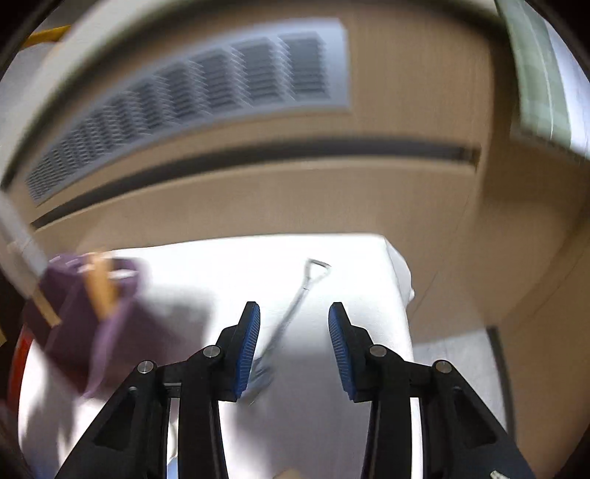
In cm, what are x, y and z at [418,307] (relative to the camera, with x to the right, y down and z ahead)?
(23.8, 11.0, 37.7)

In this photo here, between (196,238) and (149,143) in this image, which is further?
(196,238)

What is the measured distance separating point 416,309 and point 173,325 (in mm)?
407

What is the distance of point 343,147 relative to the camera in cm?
19.4

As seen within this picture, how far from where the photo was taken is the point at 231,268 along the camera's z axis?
0.790ft

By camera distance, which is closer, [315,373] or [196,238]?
[315,373]

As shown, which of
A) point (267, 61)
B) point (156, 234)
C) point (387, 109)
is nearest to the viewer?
point (267, 61)

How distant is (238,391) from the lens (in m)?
0.068

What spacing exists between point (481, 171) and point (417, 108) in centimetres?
11.1

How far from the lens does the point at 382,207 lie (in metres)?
0.228

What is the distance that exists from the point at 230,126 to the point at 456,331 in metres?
0.683

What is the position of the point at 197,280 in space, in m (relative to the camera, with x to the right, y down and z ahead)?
(-0.106, 0.034, 0.234)

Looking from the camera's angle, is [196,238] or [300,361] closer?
[300,361]

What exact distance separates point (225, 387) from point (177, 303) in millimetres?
180

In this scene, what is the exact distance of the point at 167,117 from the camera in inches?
6.48

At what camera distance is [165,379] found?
66 mm

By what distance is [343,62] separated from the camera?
0.430 ft

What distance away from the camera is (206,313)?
20.4 cm

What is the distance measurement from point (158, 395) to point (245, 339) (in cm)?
4.4

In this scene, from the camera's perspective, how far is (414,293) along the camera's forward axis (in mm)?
342

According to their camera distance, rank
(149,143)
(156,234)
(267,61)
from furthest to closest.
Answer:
(156,234) > (149,143) > (267,61)

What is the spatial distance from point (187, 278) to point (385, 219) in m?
0.233

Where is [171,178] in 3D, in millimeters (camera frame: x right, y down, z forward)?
(-141, -82, 224)
